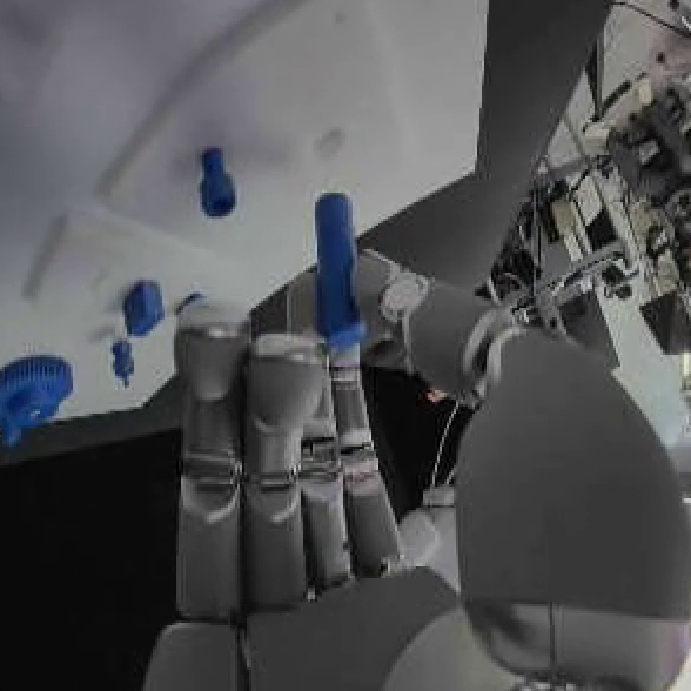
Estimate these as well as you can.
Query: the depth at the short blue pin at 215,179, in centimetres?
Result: Along the camera's viewing axis, the short blue pin at 215,179 is 11.2 centimetres out.
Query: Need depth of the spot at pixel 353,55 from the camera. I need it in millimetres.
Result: The camera is separated from the spot at pixel 353,55 by 106 millimetres.
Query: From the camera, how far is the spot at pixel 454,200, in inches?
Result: The camera is separated from the spot at pixel 454,200 by 10.0 inches.
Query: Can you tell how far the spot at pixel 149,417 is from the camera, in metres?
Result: The spot at pixel 149,417 sits 0.398 metres from the camera.
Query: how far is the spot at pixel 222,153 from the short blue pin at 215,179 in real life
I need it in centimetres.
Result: Going straight from the short blue pin at 215,179 to the spot at pixel 222,153 covers 1.3 centimetres.
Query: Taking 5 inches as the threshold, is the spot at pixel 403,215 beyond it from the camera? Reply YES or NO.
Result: YES
